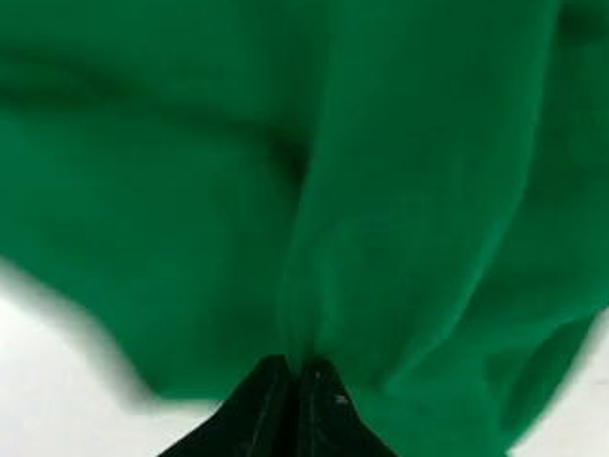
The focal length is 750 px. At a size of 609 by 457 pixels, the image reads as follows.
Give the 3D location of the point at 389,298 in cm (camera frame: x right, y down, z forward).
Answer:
(2.1, 1.8, 18.7)

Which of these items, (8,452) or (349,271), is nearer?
(349,271)

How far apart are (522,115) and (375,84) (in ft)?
0.13

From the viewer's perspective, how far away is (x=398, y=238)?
0.19 meters

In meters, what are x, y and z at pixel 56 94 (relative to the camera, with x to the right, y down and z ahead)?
(-0.066, -0.035, 0.202)

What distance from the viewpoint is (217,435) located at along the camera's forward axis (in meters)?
0.10

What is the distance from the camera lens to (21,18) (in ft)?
0.65

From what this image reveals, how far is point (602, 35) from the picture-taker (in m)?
0.21

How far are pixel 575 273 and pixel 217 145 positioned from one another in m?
0.11

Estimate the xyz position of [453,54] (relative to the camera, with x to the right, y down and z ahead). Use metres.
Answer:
(0.039, -0.045, 0.196)

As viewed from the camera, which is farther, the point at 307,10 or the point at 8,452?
the point at 8,452

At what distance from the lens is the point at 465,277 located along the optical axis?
191 mm

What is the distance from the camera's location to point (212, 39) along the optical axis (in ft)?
0.67

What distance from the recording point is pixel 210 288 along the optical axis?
0.21m

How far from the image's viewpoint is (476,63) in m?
0.20

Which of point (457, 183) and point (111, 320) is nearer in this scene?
point (457, 183)

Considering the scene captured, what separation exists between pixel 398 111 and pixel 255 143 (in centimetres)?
4.1

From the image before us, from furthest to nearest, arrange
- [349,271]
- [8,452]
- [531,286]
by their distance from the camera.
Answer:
[8,452] → [531,286] → [349,271]

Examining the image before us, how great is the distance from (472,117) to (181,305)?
96 mm

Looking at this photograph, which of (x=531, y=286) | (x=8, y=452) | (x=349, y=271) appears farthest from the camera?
(x=8, y=452)

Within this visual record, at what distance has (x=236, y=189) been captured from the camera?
0.680 ft

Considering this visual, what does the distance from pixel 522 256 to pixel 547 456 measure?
3.39 inches
